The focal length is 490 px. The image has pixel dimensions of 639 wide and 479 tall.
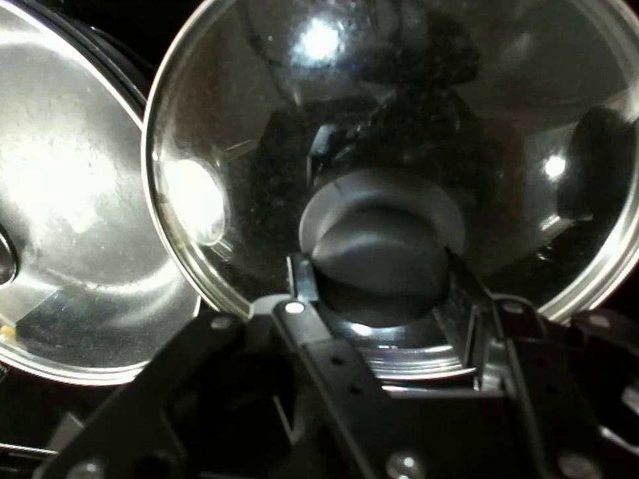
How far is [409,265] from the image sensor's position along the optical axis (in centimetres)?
15.7

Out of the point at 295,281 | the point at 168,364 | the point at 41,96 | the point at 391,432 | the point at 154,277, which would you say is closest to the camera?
the point at 391,432

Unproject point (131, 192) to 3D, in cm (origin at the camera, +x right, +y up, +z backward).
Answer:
(-12.5, 3.1, -31.7)

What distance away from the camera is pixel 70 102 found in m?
0.290

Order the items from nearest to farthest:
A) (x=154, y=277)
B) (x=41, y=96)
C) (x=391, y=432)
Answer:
(x=391, y=432) < (x=41, y=96) < (x=154, y=277)

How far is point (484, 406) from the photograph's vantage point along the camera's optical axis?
9.7cm

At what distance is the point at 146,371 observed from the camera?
0.325 feet

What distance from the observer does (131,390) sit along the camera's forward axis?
0.093 meters

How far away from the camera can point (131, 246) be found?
34.1 cm

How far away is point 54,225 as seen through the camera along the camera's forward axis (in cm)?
34.7

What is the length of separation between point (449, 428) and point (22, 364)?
1.186 feet

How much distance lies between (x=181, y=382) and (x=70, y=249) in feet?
1.003

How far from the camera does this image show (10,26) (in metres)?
0.261

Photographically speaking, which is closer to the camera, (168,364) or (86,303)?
(168,364)

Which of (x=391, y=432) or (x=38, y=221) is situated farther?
(x=38, y=221)

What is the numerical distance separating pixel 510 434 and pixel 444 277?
0.075 m

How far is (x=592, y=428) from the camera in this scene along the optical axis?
0.080 metres

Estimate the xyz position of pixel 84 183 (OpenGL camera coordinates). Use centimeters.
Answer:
(-15.9, 3.8, -32.2)

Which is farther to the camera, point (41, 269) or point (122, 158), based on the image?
point (41, 269)

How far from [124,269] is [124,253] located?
1.5cm

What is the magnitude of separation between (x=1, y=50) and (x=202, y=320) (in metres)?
0.257

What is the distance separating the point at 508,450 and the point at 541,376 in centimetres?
1.8

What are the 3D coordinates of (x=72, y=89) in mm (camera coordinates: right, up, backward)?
(-148, 90, -284)
